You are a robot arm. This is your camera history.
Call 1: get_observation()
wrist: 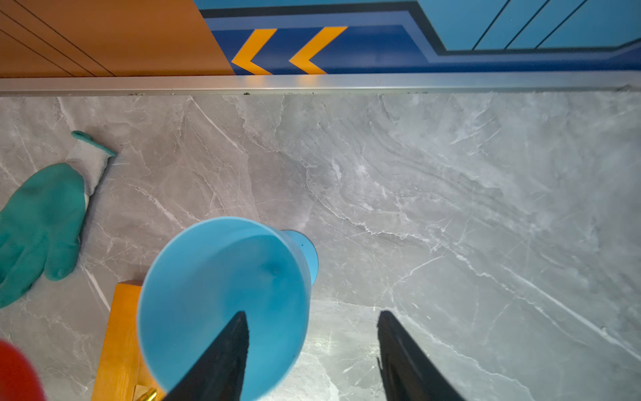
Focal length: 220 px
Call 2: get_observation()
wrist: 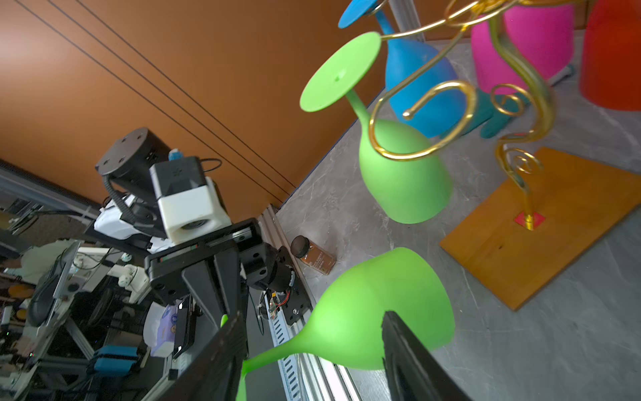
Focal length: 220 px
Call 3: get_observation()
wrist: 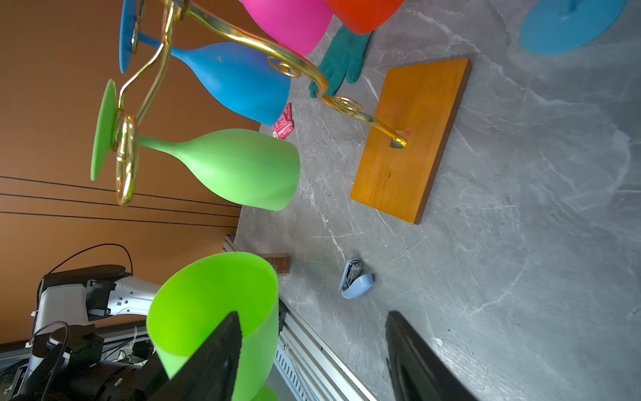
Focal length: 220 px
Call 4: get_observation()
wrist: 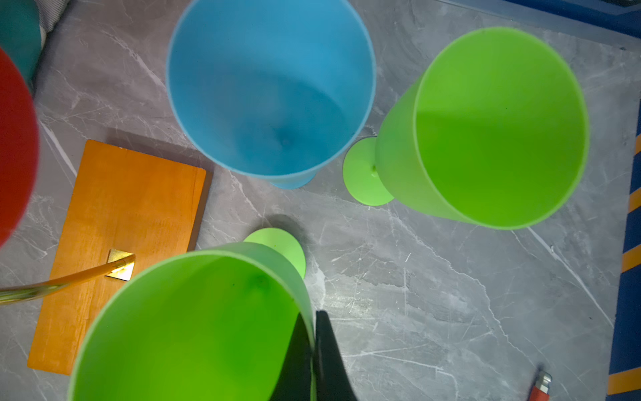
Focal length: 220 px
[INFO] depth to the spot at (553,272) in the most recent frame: 27.6 cm
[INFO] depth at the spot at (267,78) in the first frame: 32.7 cm
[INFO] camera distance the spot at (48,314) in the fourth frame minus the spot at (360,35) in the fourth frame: 11.9 cm
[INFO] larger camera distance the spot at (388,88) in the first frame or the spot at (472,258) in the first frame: the spot at (388,88) in the first frame
